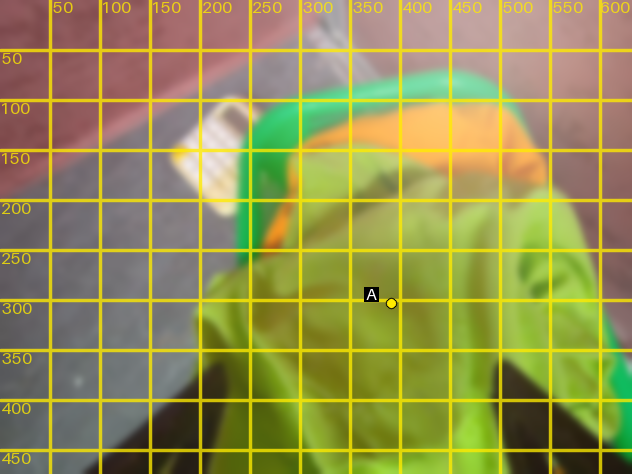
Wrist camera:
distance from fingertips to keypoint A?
6.3 cm.
